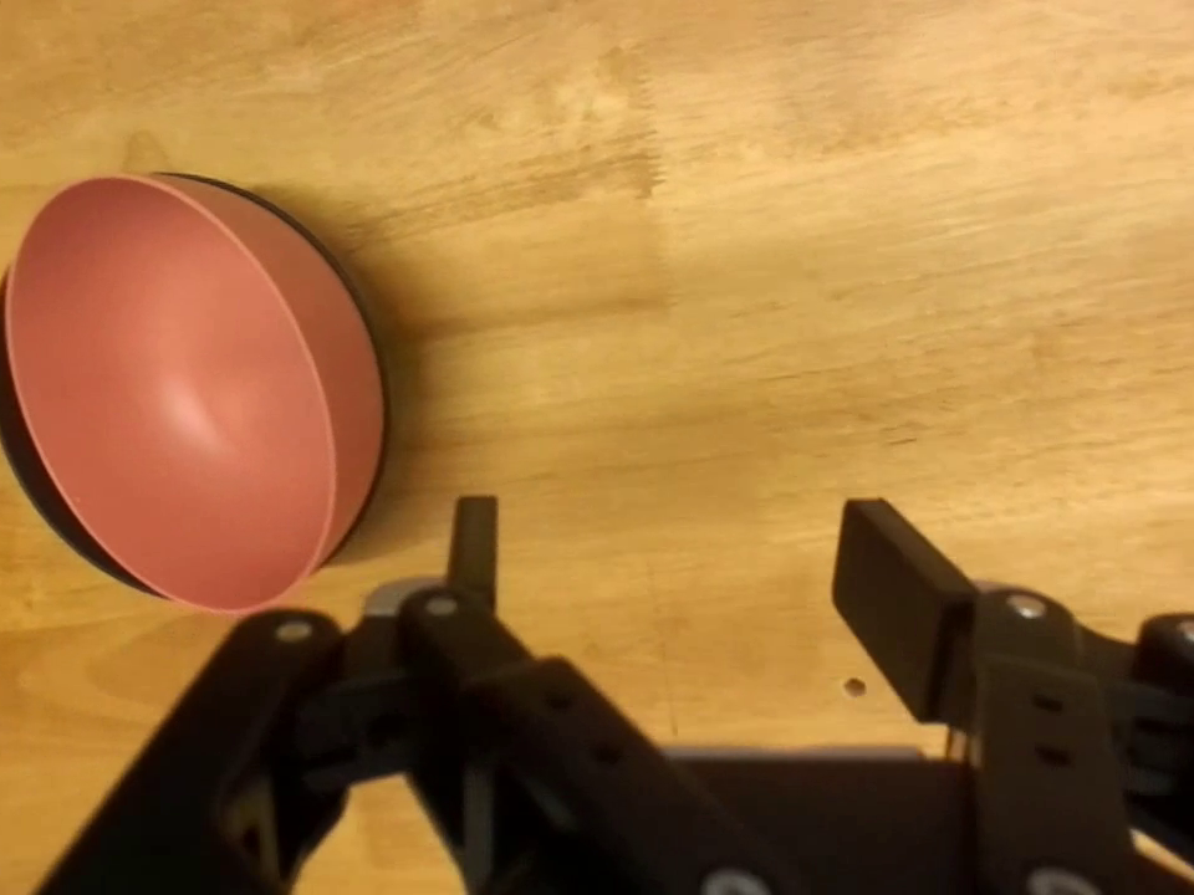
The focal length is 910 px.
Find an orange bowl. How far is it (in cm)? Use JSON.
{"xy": [192, 358], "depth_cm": 41.3}
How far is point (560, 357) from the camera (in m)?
0.389
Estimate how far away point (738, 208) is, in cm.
36.0
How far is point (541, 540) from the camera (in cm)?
41.1
